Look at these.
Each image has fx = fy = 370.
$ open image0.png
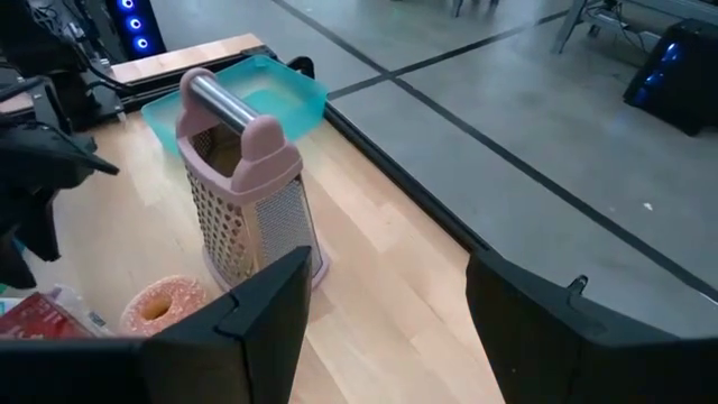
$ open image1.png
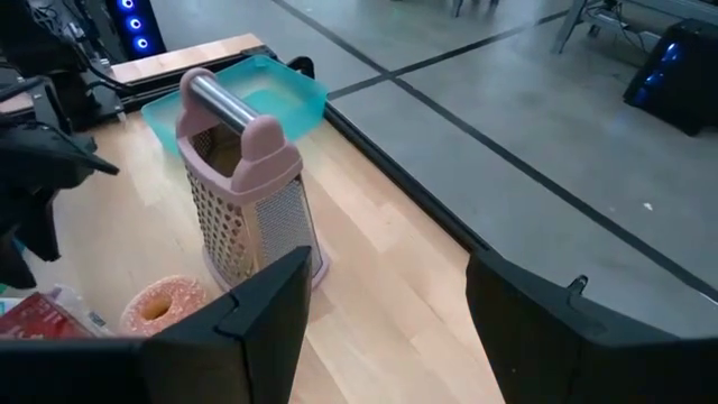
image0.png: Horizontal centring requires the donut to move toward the right.
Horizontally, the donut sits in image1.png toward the left.
